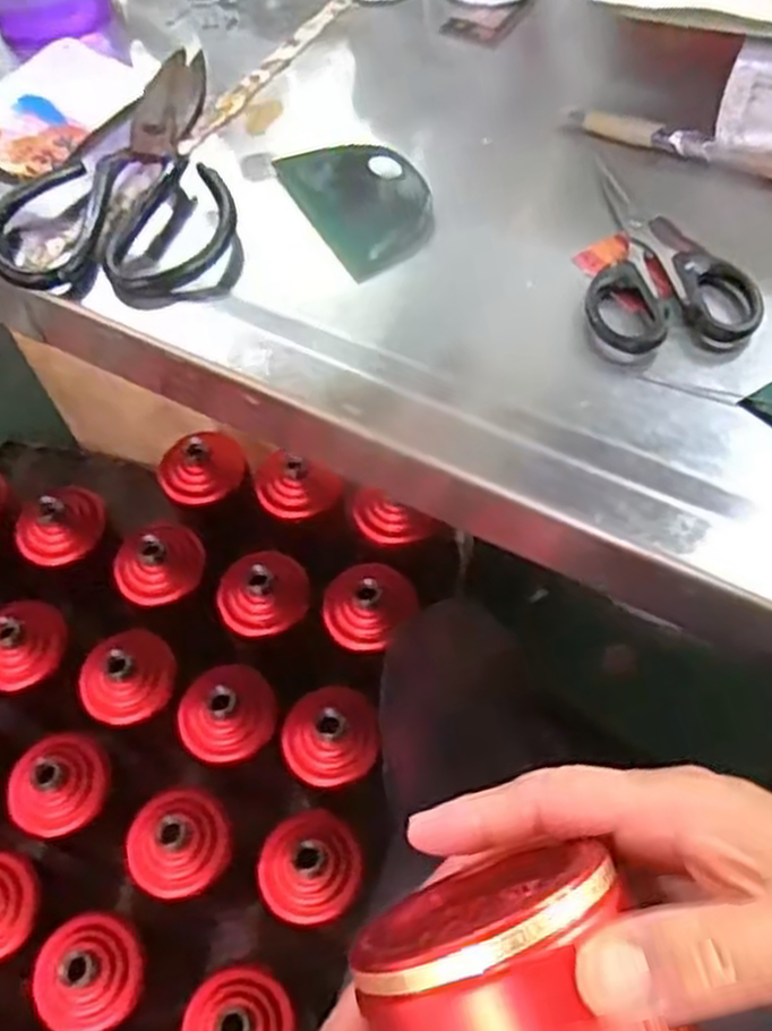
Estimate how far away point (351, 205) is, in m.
0.424
